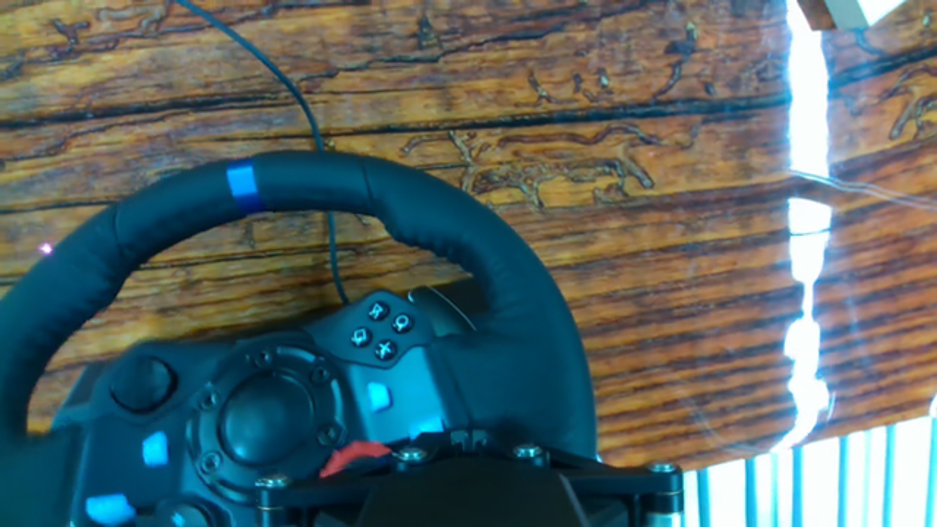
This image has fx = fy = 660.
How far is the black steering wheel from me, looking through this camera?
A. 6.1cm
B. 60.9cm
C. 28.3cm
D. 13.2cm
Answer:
C
